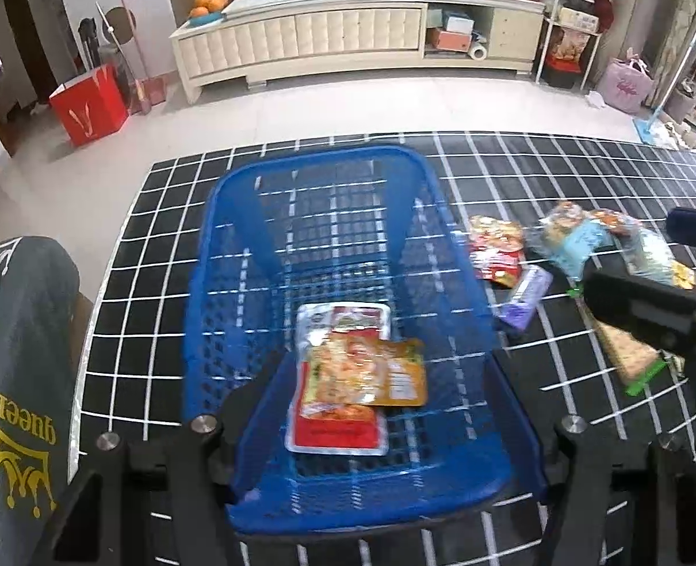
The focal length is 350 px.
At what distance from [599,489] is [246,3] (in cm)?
172.1

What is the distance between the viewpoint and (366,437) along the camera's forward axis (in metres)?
0.266

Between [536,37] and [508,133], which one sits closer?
[508,133]

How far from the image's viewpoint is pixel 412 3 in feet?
3.661

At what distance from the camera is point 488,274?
13.38 inches

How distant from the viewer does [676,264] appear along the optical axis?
0.316 m

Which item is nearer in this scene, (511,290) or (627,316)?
(627,316)

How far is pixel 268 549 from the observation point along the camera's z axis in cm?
22.6

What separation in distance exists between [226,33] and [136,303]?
1.384 m

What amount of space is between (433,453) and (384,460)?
0.041 meters

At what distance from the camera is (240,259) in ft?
0.949

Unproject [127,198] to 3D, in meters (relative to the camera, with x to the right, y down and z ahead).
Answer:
(-0.850, -0.302, 1.129)

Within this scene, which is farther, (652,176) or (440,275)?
(652,176)

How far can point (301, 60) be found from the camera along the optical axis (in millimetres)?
1330

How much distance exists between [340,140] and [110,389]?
441 mm

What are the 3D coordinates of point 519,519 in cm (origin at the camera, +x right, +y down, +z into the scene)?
(13.4, 20.1, 21.9)

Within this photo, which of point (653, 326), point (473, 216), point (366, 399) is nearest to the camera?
point (653, 326)

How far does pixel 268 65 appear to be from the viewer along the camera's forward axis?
1335mm

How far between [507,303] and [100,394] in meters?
0.435

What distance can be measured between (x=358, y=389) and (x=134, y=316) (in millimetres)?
268

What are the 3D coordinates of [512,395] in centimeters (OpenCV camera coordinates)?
(4.4, 3.2, 8.6)

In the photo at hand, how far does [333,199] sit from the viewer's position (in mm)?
318

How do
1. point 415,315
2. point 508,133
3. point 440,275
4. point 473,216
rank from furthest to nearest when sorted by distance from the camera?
1. point 508,133
2. point 473,216
3. point 415,315
4. point 440,275
